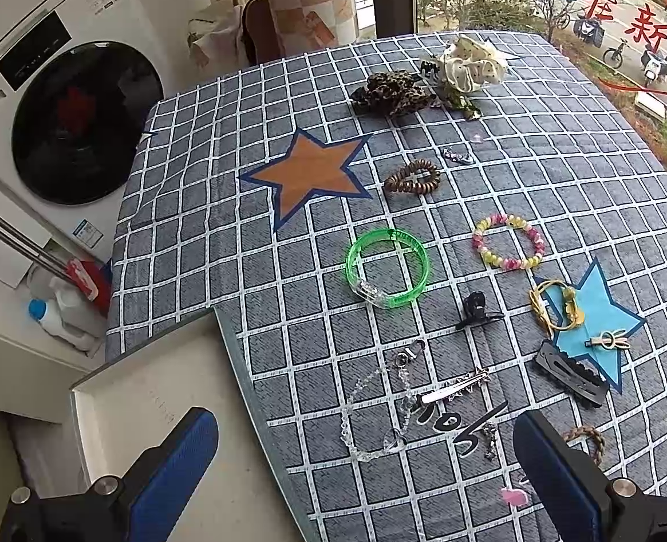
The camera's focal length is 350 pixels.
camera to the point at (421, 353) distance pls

0.29 meters

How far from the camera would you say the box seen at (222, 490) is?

0.26 meters

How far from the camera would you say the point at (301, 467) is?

0.26 meters

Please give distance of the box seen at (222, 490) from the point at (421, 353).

0.22 meters

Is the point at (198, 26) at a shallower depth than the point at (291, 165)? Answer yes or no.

no

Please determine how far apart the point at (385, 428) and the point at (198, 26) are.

1.13 meters

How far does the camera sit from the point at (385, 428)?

0.26 meters

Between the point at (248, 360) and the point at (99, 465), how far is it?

0.22 meters

